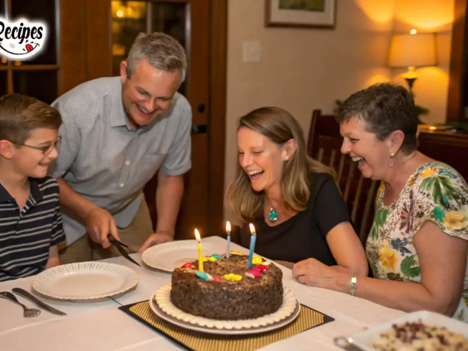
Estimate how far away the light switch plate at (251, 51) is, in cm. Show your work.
Edges: (251, 40), (251, 62)
Actual size ≈ 15.3 cm
Size in pixels = 62 − 40 = 22 px
Focal length ≈ 560 px
Depth = focal length × actual size / size in pixels = 560 × 15.3 / 22 = 389.5 cm
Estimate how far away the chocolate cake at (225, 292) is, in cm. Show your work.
Edges: (170, 289), (283, 289)
Actual size ≈ 24.3 cm
Size in pixels = 283 − 170 = 113 px
Depth = focal length × actual size / size in pixels = 560 × 24.3 / 113 = 120.4 cm
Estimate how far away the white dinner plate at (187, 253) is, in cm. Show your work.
Edges: (144, 264), (225, 247)
Actual size ≈ 25.9 cm
Size in pixels = √((225 − 144)² + (264 − 247)²) = 83 px
Depth = focal length × actual size / size in pixels = 560 × 25.9 / 83 = 174.7 cm
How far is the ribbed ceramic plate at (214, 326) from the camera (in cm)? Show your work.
Edges: (149, 306), (300, 309)
Actual size ≈ 31.8 cm
Size in pixels = √((300 − 149)² + (309 − 306)²) = 151 px
Depth = focal length × actual size / size in pixels = 560 × 31.8 / 151 = 117.9 cm
